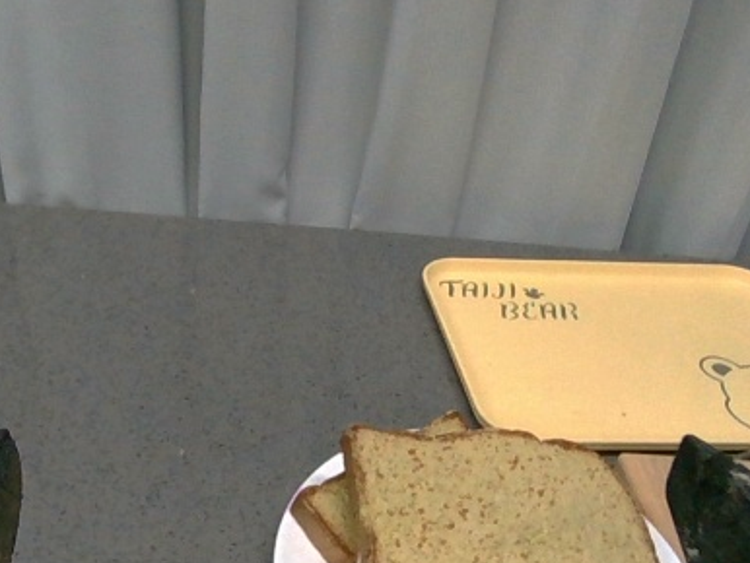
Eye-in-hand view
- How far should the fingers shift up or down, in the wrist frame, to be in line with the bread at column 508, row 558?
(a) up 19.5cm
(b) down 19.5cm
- (b)
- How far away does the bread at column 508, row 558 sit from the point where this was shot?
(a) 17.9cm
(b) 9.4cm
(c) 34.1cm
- (c)
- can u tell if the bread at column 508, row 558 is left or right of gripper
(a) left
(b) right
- (b)
